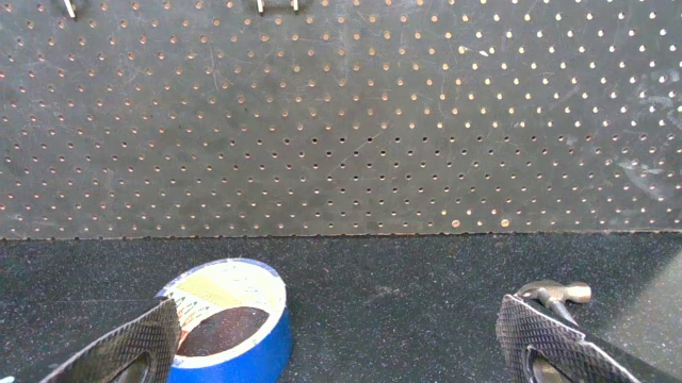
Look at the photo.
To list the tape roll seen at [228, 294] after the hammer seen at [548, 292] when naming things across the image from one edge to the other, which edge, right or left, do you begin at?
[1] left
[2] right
2

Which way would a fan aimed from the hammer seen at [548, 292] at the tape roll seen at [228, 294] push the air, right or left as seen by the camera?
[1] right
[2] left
2

